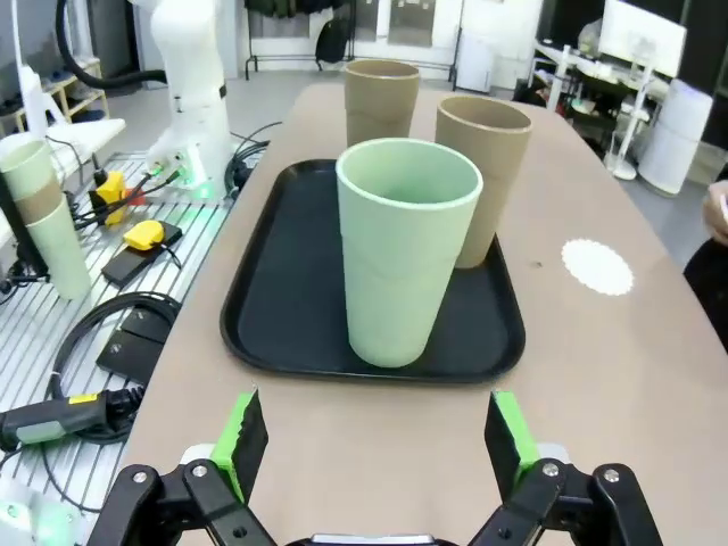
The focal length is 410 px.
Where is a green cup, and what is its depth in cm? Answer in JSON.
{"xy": [404, 243], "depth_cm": 22.3}
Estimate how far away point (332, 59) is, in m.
3.46
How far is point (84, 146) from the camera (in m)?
0.81
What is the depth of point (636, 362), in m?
0.34
